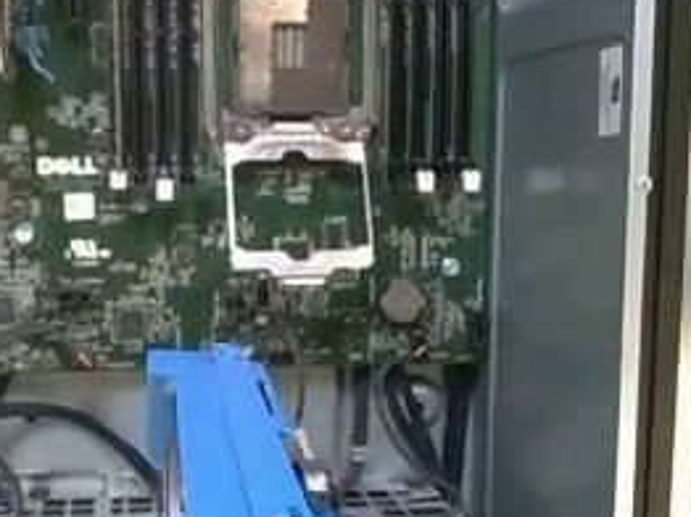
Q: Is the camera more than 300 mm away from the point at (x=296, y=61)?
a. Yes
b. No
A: a.
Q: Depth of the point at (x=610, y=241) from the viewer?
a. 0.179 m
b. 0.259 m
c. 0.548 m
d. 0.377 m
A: d.
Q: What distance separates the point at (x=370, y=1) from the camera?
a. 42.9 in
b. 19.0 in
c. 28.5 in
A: b.
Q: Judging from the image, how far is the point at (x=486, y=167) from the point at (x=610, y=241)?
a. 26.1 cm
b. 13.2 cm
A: b.
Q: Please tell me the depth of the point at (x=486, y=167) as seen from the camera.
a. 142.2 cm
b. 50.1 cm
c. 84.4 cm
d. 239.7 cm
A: b.
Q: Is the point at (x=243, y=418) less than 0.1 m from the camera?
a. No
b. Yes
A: a.
